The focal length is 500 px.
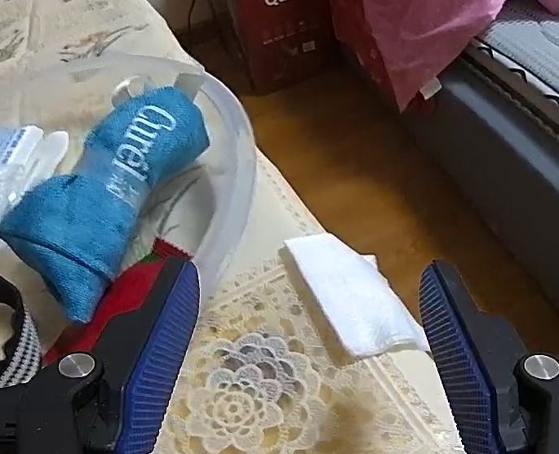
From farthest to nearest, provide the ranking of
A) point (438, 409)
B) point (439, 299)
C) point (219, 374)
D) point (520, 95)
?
point (520, 95)
point (219, 374)
point (438, 409)
point (439, 299)

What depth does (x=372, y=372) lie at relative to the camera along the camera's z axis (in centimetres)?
15.4

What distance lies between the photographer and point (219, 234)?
0.545ft

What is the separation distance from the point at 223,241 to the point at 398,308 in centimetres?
6.4

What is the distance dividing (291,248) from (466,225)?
3.099ft

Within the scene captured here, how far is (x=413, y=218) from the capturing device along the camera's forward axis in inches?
43.36

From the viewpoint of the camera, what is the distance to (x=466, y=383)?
0.281 feet

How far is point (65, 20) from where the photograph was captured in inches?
16.14

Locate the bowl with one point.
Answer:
(237, 155)

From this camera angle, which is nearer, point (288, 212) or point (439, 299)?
point (439, 299)

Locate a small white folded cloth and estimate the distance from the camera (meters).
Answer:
(351, 302), 0.169 meters

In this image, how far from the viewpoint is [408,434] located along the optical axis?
13.8 centimetres

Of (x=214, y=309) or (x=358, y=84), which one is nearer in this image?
(x=214, y=309)

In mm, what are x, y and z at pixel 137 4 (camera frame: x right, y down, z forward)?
(-128, -191, 400)

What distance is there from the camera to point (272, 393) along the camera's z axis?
156 millimetres

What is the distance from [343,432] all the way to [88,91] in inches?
10.41

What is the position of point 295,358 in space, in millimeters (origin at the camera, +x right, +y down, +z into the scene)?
(5, 44, 163)

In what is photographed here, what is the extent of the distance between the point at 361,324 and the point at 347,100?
52.76 inches

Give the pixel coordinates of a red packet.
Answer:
[143, 286]

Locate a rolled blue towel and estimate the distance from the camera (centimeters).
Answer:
(110, 196), 17.5 centimeters

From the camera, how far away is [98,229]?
0.169m
